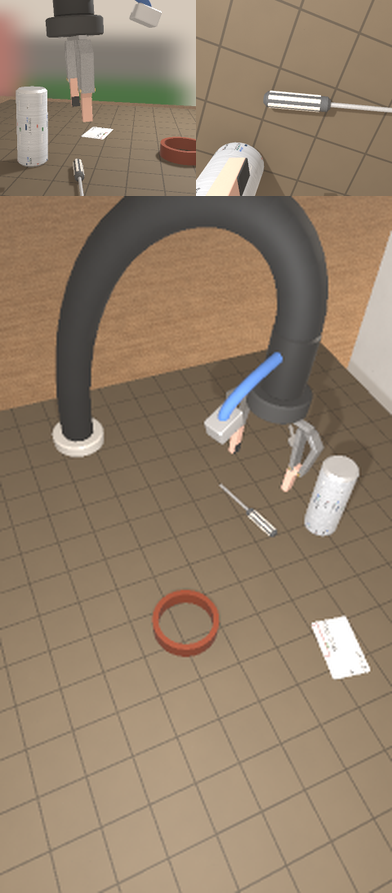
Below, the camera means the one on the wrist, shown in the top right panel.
Q1. Quick one: depth of the can at (212, 174)?
A1. 22.9cm

Q2. Quick one: depth of pixel (377, 13)?
A2. 22.3cm

Q3. What is the distance between the camera and the screwdriver at (313, 103)?
A3. 24.3cm

Q4. distance from camera to pixel (232, 29)?
A4. 24.2cm

Q5. What's the z-distance of pixel (387, 41) from the camera?
A5. 23.1cm

Q6. what depth is pixel (326, 119) at
A6. 26.4cm

Q7. What's the depth to pixel (386, 86)?
A7. 24.6cm

